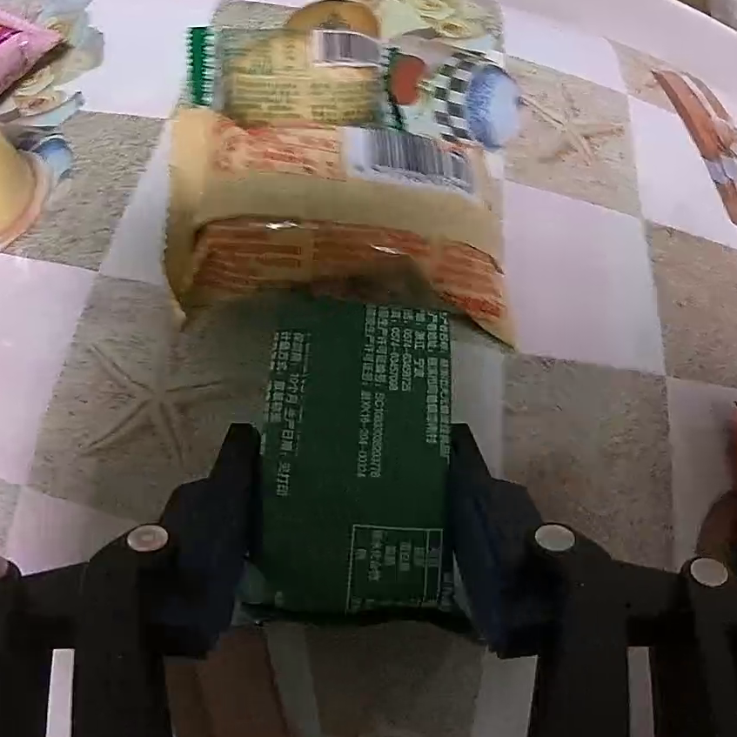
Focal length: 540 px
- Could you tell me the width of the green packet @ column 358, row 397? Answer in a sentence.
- From the image, the width of the green packet @ column 358, row 397 is estimated at 3.8 centimetres.
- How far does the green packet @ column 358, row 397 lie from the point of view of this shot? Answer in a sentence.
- The image puts the green packet @ column 358, row 397 at a depth of 11.2 centimetres.
